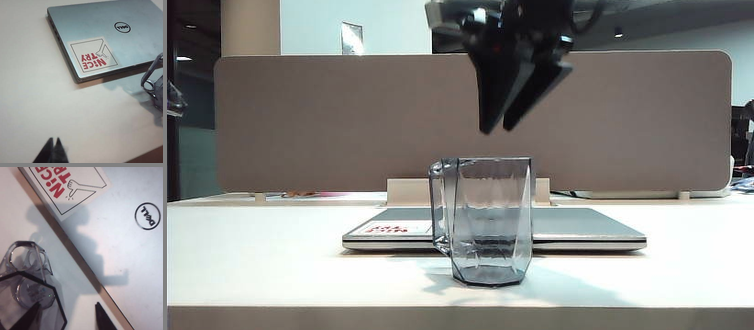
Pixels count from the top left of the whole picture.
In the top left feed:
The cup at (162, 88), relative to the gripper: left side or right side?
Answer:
right
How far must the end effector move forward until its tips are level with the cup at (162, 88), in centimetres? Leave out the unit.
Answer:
16.5
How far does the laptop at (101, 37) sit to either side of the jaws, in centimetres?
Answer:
right by 7.8
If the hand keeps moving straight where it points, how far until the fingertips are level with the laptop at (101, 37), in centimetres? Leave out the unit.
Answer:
29.5
